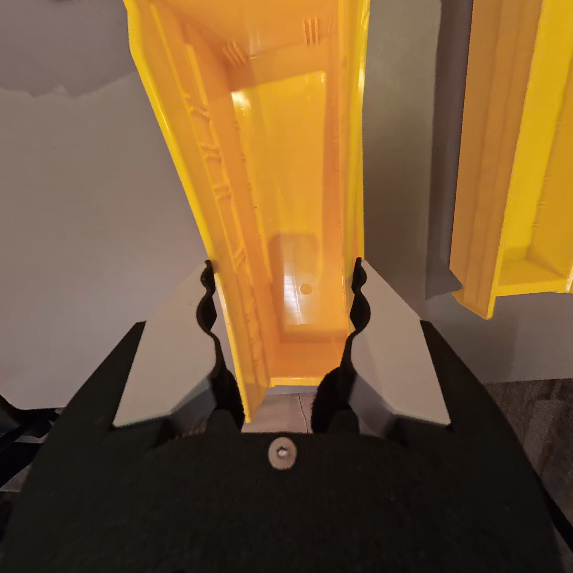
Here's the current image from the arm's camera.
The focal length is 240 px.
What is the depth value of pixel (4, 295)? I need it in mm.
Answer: 417 mm.
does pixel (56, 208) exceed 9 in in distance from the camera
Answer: Yes.
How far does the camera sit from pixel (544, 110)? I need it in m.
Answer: 0.218 m.
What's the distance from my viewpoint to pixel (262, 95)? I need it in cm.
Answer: 19.2 cm.
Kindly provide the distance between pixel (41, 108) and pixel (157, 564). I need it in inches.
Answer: 16.9 in.
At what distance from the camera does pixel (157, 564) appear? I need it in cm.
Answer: 3.7 cm.
